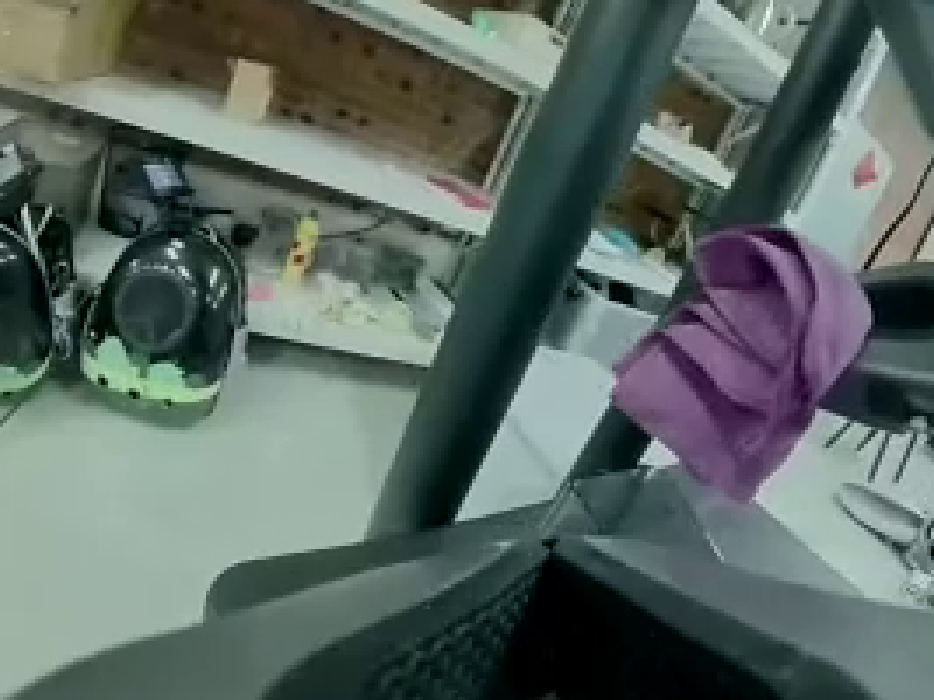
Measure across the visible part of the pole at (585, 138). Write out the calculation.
Physical span ≈ 4.6 cm
Edges: (536, 116), (625, 156)
Span in pixels = √((625 − 536)² + (156 − 116)²) = 98 px
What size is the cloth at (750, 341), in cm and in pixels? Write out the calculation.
Physical span ≈ 10.3 cm
Edges: (673, 454), (815, 246)
Span in pixels = √((815 − 673)² + (454 − 246)²) = 252 px
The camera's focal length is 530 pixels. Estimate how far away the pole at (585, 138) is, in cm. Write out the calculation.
Depth = focal length × physical span ÷ span in pixels = 530 × 4.6 ÷ 98 = 24.9 cm
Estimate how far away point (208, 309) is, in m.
0.984
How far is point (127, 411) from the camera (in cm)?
96.9
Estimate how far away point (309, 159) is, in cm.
116.7
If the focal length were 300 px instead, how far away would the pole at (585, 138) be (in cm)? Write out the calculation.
Depth = focal length × physical span ÷ span in pixels = 300 × 4.6 ÷ 98 = 14.1 cm
